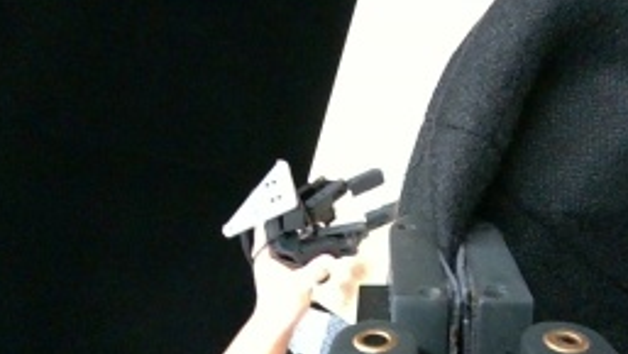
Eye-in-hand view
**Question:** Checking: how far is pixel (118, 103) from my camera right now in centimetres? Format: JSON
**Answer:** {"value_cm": 123.0}

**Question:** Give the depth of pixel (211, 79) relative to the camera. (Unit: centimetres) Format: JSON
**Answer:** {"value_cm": 131.4}

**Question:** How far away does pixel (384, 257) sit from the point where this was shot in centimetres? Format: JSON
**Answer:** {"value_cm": 60.8}

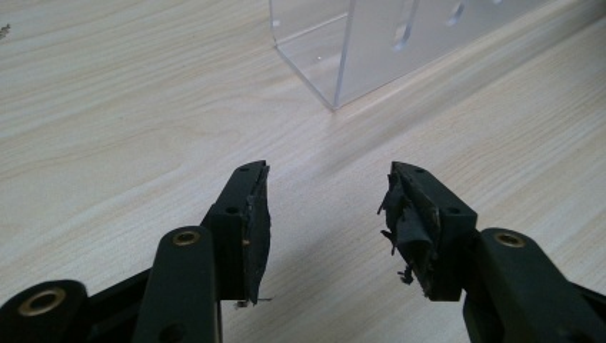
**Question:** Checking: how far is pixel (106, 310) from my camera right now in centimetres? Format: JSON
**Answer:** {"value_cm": 6.1}

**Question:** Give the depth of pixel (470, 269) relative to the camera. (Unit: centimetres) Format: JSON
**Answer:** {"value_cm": 7.3}

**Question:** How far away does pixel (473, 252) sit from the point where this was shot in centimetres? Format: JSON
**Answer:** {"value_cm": 7.2}

